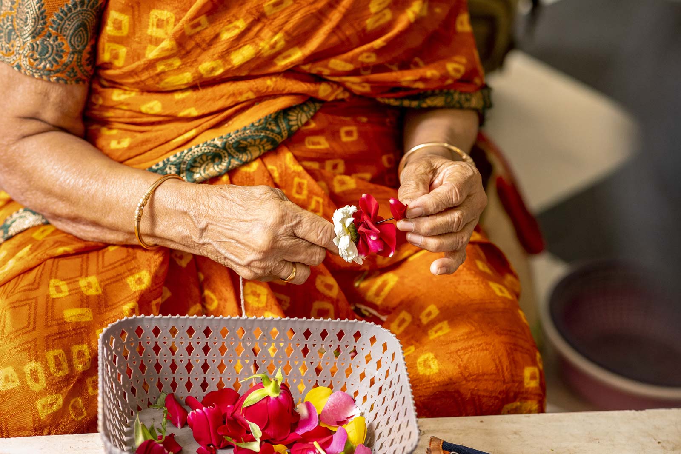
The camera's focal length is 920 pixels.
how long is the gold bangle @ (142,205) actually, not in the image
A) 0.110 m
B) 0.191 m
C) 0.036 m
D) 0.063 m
D
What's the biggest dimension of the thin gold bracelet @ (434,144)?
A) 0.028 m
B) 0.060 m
B
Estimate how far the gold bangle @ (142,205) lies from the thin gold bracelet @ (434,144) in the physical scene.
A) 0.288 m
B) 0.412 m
A
